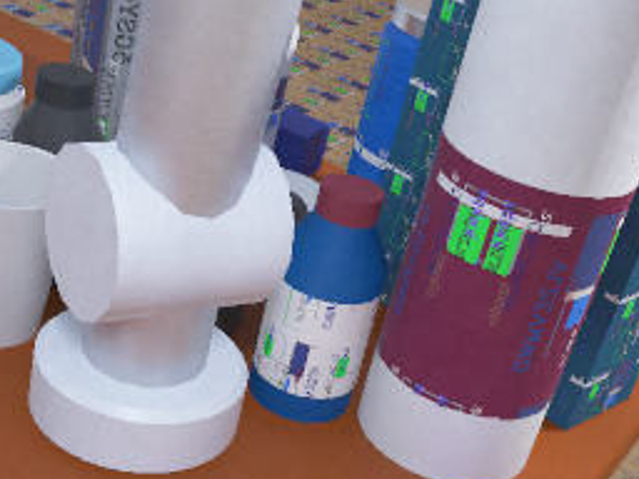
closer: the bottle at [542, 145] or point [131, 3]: The bottle at [542, 145].
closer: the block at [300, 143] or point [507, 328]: Point [507, 328].
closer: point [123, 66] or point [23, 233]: Point [23, 233].
